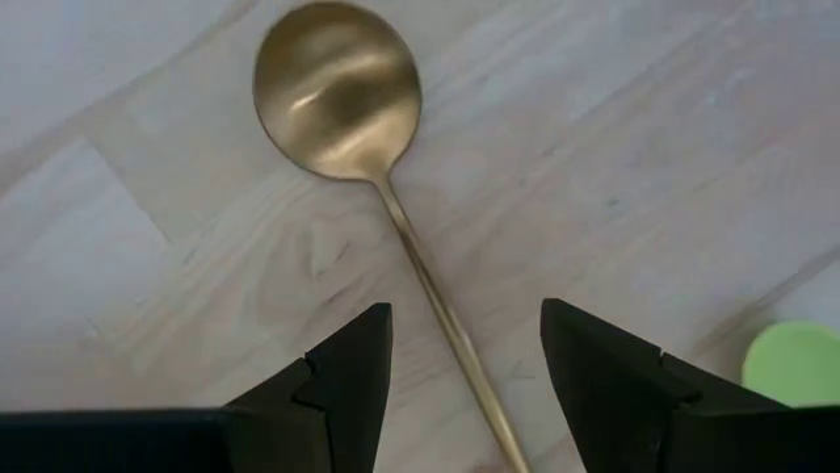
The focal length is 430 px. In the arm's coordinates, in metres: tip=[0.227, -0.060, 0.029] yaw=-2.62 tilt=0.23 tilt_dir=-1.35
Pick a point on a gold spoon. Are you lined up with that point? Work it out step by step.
Gold spoon: pixel (344, 96)
Spot straight below the gripper: (444, 280)
Gap right in the picture ≈ -0.031 m
Gap up in the picture ≈ 0.060 m
Picture right, in the arm's axes = (cos(yaw), sin(yaw)) = (cos(-2.62), sin(-2.62)) = (-0.867, -0.498)
Picture up, in the arm's axes = (-sin(yaw), cos(yaw)) = (0.498, -0.867)
Move = gap right * picture right + gap up * picture up = -0.031 * (-0.867, -0.498) + 0.060 * (0.498, -0.867) = (0.057, -0.037) m
Goal = tip + move = (0.227, -0.060) + (0.057, -0.037) = (0.284, -0.097) m
Length of the move = sqrt(0.057^2 + (-0.037)^2) = 0.068 m
Lined up (within 0.02 m)? 0.068 >= 0.02, so no
